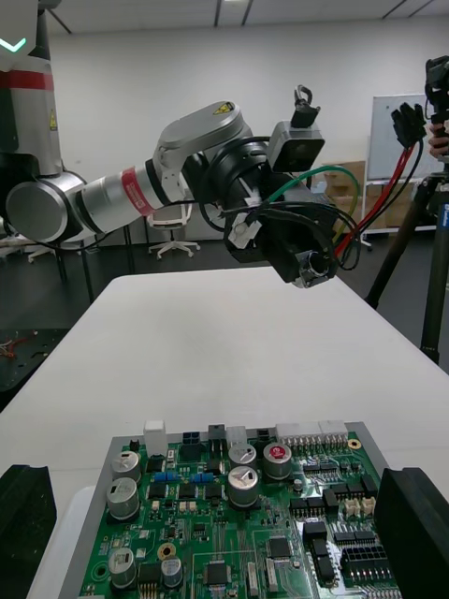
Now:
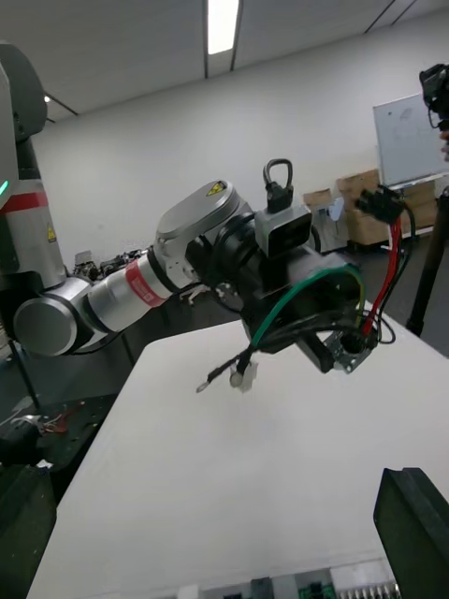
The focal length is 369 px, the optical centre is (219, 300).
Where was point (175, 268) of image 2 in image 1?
[170, 179]
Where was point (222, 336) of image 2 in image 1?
[190, 281]
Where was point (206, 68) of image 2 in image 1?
[217, 16]
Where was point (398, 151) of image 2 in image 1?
[387, 147]
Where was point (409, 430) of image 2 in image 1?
[349, 375]
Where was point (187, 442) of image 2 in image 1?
[146, 361]
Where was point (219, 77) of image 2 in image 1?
[229, 28]
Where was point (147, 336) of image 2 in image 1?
[109, 281]
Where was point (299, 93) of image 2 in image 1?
[306, 66]
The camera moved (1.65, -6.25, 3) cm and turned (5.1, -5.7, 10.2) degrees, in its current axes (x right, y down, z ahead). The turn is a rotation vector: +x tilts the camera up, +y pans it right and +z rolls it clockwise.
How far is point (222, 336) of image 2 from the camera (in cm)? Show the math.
Match in image 1: (190, 281)
Lens distortion: small
Without the rotation = (190, 281) rotated by (-5.1, 5.7, -10.2) degrees = (227, 316)
Disparity in y = 316 - 336 = -20 px
Pixels from centre = 316 - 300 = 16 px
Depth = (focal length * move down - pixels from centre * move ahead) / disparity = (369 * (-6.25) - 16 * 3) / (-20) = (-2306.25 - 48) / (-20) = -2354.25 / (-20) = 117.7 cm
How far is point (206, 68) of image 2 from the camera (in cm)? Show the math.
Match in image 1: (217, 16)
Lens distortion: too large to triangulate
Estimated depth ≈ 484.2 cm
